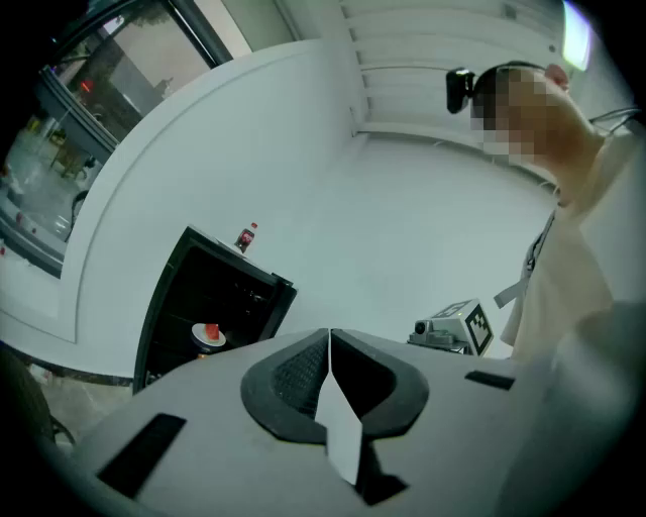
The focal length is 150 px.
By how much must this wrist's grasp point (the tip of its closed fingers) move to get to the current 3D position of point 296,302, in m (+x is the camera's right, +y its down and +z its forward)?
(-0.197, 0.234, 0.816)

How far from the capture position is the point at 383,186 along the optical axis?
1084 millimetres

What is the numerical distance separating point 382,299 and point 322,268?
40.7 cm

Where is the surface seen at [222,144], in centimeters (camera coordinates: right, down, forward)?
(-49.3, -53.4, 54.2)

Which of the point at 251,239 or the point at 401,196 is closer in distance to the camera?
the point at 251,239

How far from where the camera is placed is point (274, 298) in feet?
1.773

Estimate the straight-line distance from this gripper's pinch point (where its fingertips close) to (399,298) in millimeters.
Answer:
794

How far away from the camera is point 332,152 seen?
1242 millimetres

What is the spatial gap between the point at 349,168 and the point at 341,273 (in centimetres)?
97.8

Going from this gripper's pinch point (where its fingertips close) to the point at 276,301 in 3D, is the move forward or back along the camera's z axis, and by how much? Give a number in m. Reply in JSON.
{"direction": "forward", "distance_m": 0.421}

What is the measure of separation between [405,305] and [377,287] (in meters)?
0.186

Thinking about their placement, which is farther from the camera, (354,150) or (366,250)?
(354,150)

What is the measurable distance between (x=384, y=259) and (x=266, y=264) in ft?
2.549

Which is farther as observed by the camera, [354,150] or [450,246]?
[354,150]

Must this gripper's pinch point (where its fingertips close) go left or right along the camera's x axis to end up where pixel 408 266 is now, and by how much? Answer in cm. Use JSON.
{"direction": "right", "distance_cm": 47.1}

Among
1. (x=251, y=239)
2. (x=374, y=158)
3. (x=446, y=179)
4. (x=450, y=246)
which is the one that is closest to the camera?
(x=251, y=239)

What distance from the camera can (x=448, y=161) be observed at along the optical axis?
1017 millimetres

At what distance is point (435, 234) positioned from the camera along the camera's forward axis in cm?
83.8

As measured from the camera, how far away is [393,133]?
1.280 meters

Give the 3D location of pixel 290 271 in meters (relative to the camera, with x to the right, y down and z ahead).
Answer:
(-0.246, 0.097, 1.016)

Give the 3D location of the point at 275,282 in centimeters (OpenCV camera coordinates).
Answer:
(-19.1, 9.5, 54.6)

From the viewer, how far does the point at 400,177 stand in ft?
3.530

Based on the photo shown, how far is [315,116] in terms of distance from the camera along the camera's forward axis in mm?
941

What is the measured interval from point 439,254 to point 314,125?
4.213 feet

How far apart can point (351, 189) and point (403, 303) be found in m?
0.915

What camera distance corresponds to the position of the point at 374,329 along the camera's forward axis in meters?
0.753

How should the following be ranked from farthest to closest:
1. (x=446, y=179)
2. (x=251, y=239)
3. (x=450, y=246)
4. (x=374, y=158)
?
1. (x=374, y=158)
2. (x=446, y=179)
3. (x=450, y=246)
4. (x=251, y=239)
